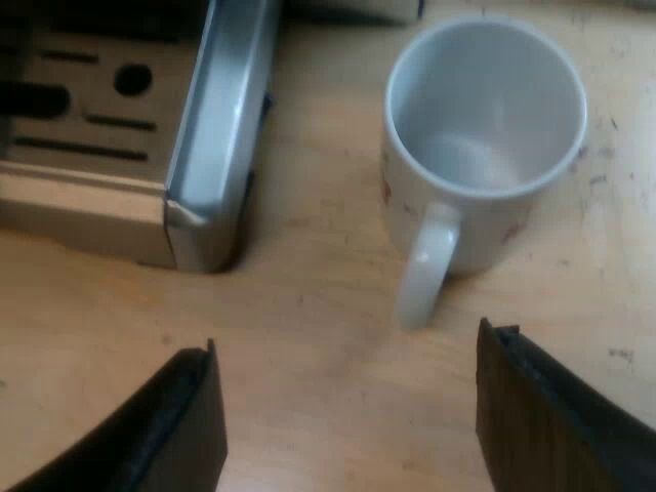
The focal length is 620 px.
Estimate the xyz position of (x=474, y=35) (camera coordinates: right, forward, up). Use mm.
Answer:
(59, 274, 96)

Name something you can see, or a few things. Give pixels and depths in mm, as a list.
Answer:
- table (306, 309): 332 mm
- machine (206, 155): 301 mm

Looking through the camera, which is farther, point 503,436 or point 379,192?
point 379,192

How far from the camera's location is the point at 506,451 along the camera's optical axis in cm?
10.9

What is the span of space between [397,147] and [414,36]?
6.26 inches

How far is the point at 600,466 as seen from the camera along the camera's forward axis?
7.5 centimetres

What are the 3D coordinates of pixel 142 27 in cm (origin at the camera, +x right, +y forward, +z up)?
(-9.7, 31.7, 11.6)

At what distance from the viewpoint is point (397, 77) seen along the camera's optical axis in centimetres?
26.3

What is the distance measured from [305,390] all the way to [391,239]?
0.09 meters

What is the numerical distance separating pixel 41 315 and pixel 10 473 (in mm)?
79

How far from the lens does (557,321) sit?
32.7cm

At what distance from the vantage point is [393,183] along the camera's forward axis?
0.917 ft

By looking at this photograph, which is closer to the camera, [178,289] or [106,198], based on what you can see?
[106,198]

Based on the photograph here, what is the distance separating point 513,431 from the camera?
0.346ft

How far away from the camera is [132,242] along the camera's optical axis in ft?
1.01

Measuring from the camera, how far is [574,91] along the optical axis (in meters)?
0.26

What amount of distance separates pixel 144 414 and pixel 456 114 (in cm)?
27.3

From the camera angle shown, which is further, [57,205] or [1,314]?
[1,314]
